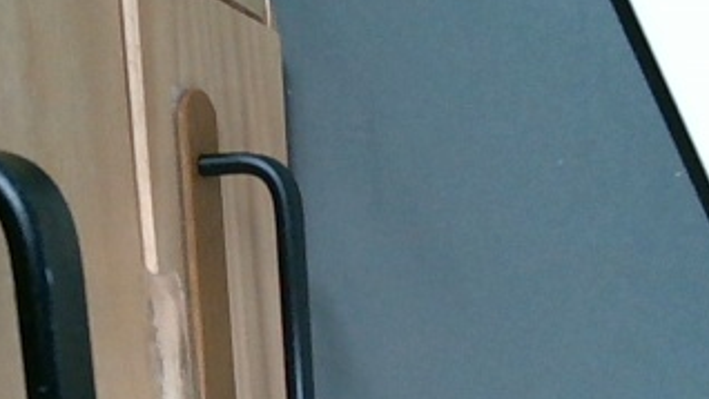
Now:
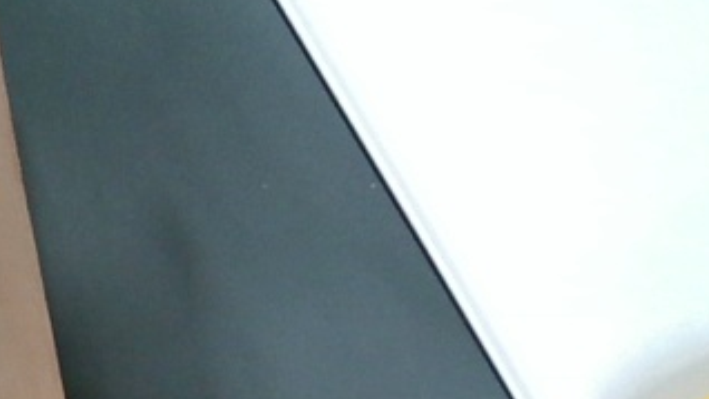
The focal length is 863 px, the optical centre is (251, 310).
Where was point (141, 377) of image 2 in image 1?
[393, 341]
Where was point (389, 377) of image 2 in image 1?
[662, 369]
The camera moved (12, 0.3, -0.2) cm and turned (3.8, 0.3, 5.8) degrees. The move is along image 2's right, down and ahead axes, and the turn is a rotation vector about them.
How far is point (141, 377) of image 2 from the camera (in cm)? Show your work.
Same point in image 1: (393, 341)
Lens distortion: small
Corrected for the turn = (393, 341) rotated by (-3.8, -0.3, -5.8) degrees = (394, 384)
Disparity in x = 394 - 141 = 253 px
Pixels from centre = 394 - 251 = 143 px
Depth = (focal length × move right - pixels from centre × move ahead) / disparity = (863 × 12 - 143 × (-0.2)) / 253 = (10356 - (-28.6)) / 253 = 10384.6 / 253 = 41.0 cm
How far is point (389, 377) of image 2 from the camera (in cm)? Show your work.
Same point in image 1: (662, 369)
Lens distortion: small
Corrected for the turn = (662, 369) rotated by (-3.8, -0.3, -5.8) degrees = (665, 385)
Disparity in x = 665 - 389 = 276 px
Pixels from centre = 665 - 251 = 414 px
Depth = (focal length × move right - pixels from centre × move ahead) / disparity = (863 × 12 - 414 × (-0.2)) / 276 = (10356 - (-82.8)) / 276 = 10438.8 / 276 = 37.8 cm
